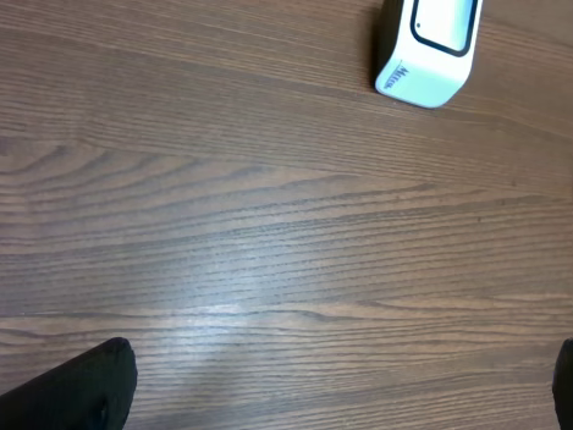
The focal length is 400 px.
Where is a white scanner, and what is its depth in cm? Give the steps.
Location: (428, 28)
Endpoints: (377, 48), (472, 55)
Size in the image = sqrt((472 - 377)^2 + (55 - 48)^2) = 95 px
Real size: about 9.6 cm
Distance = focal length * real size / size in the image = 400 * 9.6 / 95 = 40.4 cm
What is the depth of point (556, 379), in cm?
8.9
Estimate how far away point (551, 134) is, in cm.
53.0
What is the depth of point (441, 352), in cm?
37.3
